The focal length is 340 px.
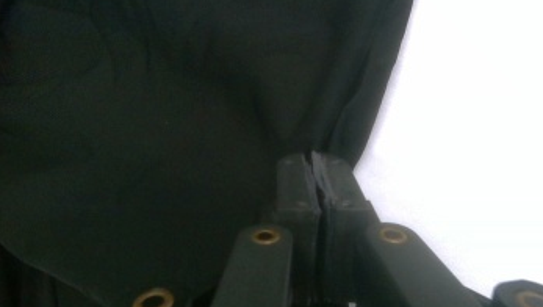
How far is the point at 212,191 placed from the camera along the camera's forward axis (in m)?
0.138

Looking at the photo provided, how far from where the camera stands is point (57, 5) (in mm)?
164

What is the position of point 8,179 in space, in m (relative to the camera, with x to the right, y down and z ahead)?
(-0.114, 0.011, 0.149)

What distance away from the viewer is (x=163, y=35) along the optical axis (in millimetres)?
148

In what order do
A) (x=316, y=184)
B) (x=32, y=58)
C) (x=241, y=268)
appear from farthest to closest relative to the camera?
(x=32, y=58) > (x=316, y=184) > (x=241, y=268)

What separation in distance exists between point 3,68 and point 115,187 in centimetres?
8.6

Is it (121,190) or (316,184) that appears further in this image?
(121,190)

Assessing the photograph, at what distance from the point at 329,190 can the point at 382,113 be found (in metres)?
0.050

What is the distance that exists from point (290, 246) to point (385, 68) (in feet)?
0.257

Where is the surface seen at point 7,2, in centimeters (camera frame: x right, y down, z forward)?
(-12.8, -7.3, 16.8)

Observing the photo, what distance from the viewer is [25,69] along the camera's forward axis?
0.534 ft

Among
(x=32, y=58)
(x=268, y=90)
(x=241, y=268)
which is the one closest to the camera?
(x=241, y=268)

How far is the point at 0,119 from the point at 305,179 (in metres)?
0.152

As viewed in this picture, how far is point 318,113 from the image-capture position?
12.4 centimetres

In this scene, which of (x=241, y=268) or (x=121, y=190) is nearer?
(x=241, y=268)

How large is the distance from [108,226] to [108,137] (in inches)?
1.49

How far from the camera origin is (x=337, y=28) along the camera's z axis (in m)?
0.129

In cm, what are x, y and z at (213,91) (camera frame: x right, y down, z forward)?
(-2.4, -2.6, 14.5)

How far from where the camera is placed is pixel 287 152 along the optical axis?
12.9 centimetres

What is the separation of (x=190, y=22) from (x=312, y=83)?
2.29 inches

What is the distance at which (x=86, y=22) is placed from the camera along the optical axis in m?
0.160

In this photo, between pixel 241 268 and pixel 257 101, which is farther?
pixel 257 101

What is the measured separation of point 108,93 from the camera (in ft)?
0.499
